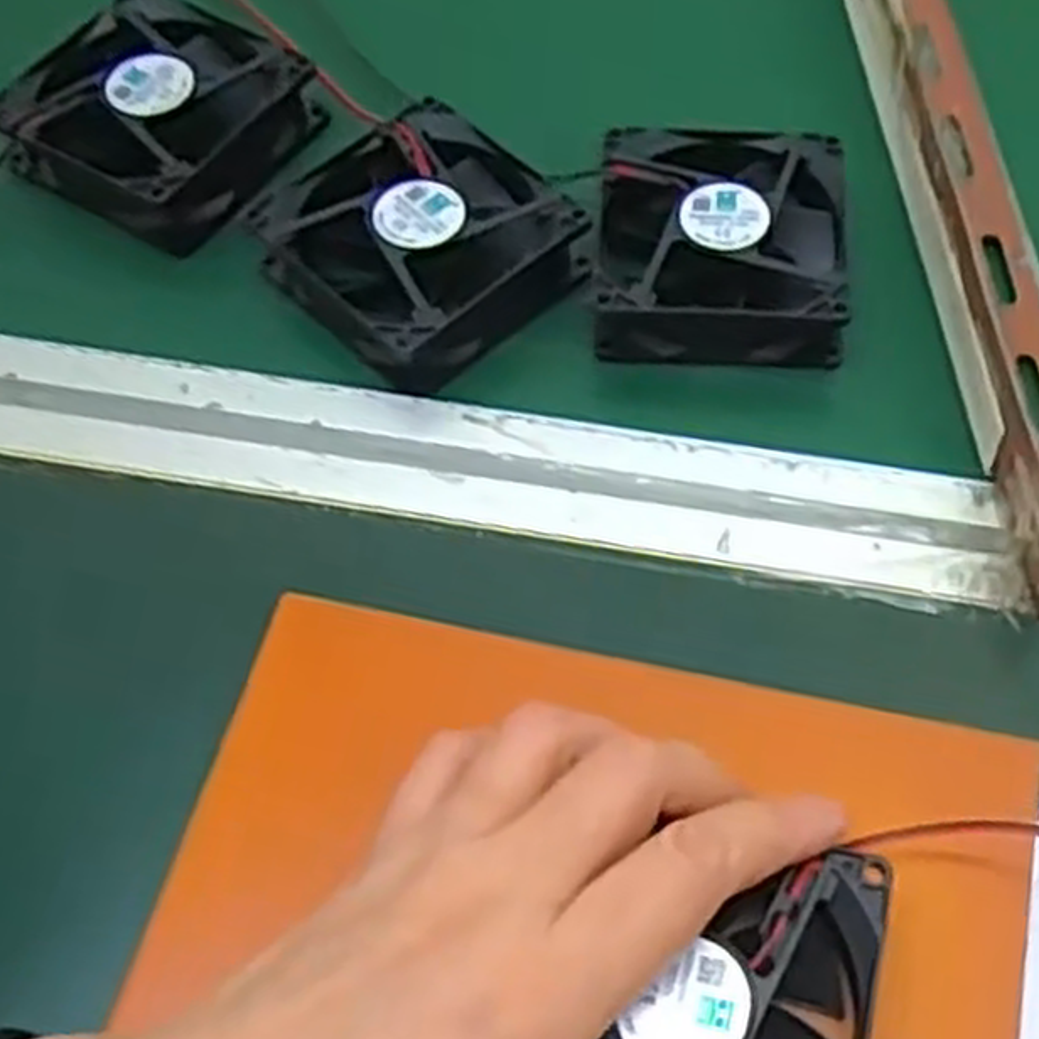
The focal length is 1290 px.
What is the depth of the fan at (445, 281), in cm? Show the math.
Edge pixels: (316, 323), (528, 165)
True size: about 8.5 cm
Size in pixels = sqrt((528 - 316)^2 + (323 - 165)^2) = 264 px
Depth = focal length * true size / size in pixels = 1290 * 8.5 / 264 = 41.5 cm
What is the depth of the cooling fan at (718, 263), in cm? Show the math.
Edge pixels: (592, 248), (847, 248)
True size: about 8.3 cm
Size in pixels = 847 - 592 = 255 px
Depth = focal length * true size / size in pixels = 1290 * 8.3 / 255 = 42.0 cm
